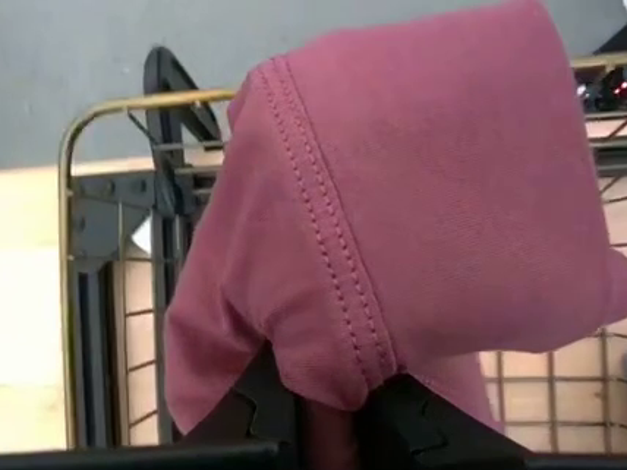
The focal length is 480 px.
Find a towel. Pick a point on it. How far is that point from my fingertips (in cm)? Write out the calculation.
Where the fingertips would meet: pixel (317, 351), depth ≈ 11.0 cm
Towel: pixel (402, 249), depth ≈ 7.9 cm
Forward = object depth − fingertip depth = 7.9 − 11.0 = -3.1 cm
Right of the fingertips ≈ 1.1 cm
Down from the fingertips ≈ -2.2 cm
Distance = √(forward² + right² + down²) = √((-3.1)² + 1.1² + (-2.2)²) = 4.0 cm
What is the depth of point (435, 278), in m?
0.08
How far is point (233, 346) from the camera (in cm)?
9.9
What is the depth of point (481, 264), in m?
0.08
